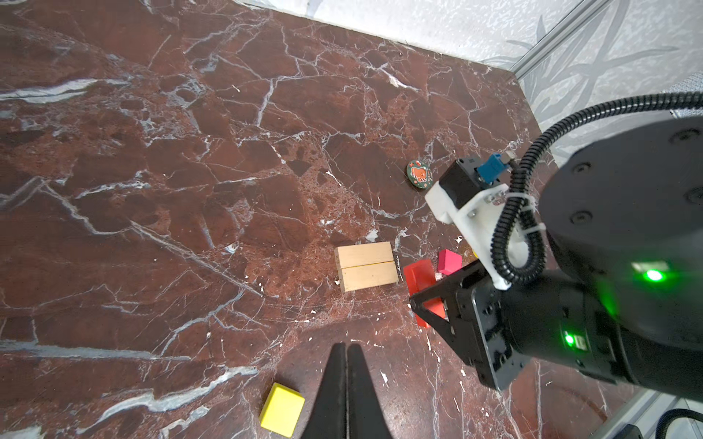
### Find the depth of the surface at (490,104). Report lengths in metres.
It's 0.572 metres away.

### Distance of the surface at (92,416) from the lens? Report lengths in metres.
About 0.190 metres from the camera.

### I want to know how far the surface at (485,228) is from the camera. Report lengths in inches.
Roughly 7.1 inches from the viewpoint.

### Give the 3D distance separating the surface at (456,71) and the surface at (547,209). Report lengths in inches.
Around 22.5 inches.

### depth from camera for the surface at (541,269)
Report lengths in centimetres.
The camera is 16.2 centimetres from the surface at (541,269).

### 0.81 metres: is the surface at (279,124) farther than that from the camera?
no

